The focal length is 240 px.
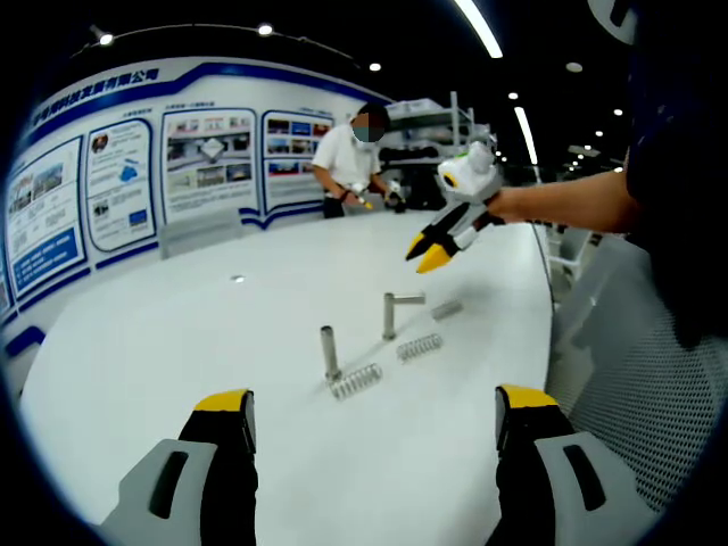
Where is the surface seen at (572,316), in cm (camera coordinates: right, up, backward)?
(29.9, -5.6, -26.0)

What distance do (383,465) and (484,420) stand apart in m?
0.094

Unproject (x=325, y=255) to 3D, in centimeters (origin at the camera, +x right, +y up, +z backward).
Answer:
(-12.2, 6.6, -65.7)

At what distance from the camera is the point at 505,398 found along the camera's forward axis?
0.275ft

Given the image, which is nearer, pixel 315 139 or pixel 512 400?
pixel 512 400

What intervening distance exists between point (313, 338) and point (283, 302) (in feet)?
0.421

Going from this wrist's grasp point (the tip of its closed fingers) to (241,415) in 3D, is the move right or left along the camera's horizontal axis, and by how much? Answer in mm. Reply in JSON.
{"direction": "left", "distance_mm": 55}

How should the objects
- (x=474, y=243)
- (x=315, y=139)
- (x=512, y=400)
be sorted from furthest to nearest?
(x=315, y=139) > (x=474, y=243) > (x=512, y=400)

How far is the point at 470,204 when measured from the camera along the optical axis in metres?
0.316

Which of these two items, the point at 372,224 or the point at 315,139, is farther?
the point at 315,139

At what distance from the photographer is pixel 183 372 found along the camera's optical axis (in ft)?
0.694

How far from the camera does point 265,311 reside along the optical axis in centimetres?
36.2

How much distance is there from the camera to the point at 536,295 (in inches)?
15.08

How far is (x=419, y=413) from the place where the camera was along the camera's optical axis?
184mm

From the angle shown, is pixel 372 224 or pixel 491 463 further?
pixel 372 224

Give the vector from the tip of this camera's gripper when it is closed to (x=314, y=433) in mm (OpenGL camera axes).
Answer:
(-49, -69, -49)

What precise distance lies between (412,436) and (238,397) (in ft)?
0.461

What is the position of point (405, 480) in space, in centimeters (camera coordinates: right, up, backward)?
(2.5, -14.2, -12.4)

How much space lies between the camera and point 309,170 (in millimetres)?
2538

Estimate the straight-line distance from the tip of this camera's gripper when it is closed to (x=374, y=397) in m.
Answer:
0.104

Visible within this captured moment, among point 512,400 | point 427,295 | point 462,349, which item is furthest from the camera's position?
point 427,295

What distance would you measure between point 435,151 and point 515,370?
271.9 cm

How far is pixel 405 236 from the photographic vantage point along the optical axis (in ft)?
2.867

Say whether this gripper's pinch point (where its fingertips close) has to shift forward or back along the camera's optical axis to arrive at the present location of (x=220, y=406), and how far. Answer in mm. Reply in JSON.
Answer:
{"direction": "back", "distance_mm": 38}

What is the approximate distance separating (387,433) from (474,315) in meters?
0.231

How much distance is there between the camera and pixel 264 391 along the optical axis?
20.6 centimetres

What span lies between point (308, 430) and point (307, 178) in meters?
2.788
